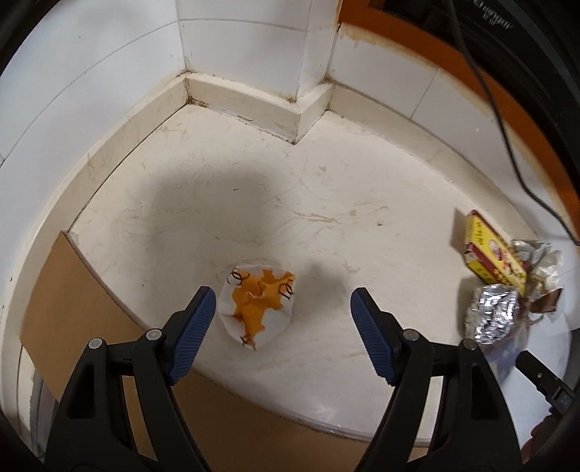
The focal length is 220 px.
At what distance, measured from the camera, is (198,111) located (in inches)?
10.25

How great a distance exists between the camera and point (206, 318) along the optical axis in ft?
0.328

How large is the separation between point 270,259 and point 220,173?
0.344 feet

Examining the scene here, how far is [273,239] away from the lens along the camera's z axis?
19.4 centimetres

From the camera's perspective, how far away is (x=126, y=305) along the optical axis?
15.3cm

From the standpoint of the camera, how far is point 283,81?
0.691 ft

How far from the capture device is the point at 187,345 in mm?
76

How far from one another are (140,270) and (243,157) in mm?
157

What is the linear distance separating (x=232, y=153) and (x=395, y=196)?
0.188 m

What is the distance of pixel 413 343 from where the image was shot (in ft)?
0.213

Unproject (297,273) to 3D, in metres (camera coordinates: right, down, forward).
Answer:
(0.011, 0.037, 0.183)

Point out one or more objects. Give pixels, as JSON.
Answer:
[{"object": "yellow carton", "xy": [491, 254]}, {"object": "foil ball", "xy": [493, 316]}, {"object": "crumpled orange-and-white wrapper", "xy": [256, 303]}]

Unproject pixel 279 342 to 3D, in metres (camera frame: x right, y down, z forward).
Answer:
(-0.003, 0.088, 0.158)

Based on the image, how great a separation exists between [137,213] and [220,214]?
92mm

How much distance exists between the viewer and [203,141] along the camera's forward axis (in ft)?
0.777

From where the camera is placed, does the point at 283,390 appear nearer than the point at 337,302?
Yes

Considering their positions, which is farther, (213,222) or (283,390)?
(213,222)

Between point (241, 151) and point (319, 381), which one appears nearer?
point (319, 381)
